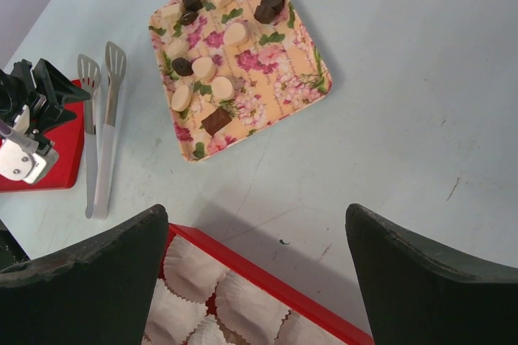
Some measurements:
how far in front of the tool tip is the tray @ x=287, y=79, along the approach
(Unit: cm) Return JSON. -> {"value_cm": 26.5}
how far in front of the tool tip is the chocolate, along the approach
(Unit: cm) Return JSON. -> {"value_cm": 23.0}
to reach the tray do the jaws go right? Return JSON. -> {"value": true}
